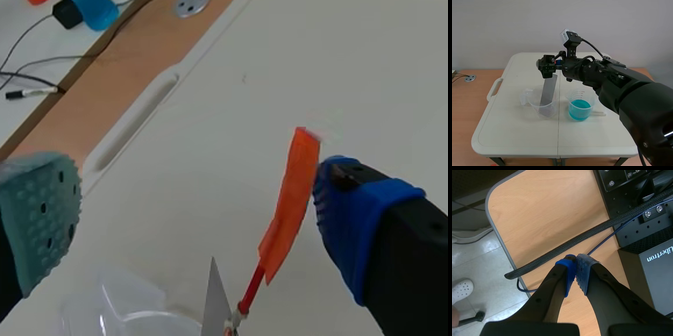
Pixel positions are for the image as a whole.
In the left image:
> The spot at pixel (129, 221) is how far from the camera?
33cm
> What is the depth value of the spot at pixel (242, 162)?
31cm
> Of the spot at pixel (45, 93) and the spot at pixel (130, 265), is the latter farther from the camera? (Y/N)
N
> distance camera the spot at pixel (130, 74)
79cm
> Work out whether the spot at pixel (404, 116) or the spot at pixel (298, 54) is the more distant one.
the spot at pixel (298, 54)
